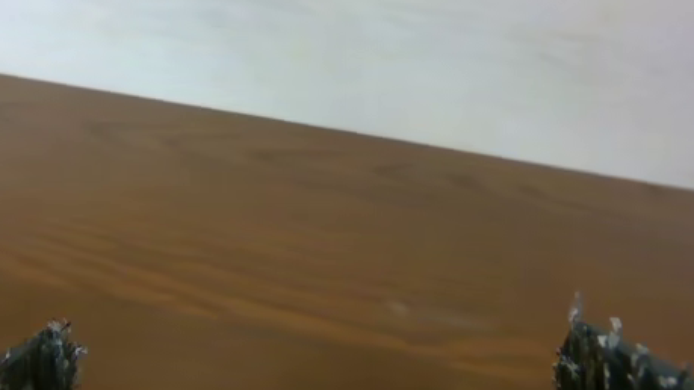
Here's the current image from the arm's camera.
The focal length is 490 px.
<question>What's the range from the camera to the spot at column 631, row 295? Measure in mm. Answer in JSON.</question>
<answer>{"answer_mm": 413}</answer>
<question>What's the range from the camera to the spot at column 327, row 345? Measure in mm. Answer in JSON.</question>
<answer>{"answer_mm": 316}</answer>
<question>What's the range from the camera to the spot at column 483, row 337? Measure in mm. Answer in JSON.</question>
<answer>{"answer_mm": 345}</answer>
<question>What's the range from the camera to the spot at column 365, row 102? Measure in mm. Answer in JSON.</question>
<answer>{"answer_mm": 586}</answer>
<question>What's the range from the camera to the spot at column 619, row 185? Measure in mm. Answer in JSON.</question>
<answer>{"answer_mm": 591}</answer>
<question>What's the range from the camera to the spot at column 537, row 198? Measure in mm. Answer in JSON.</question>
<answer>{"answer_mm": 532}</answer>
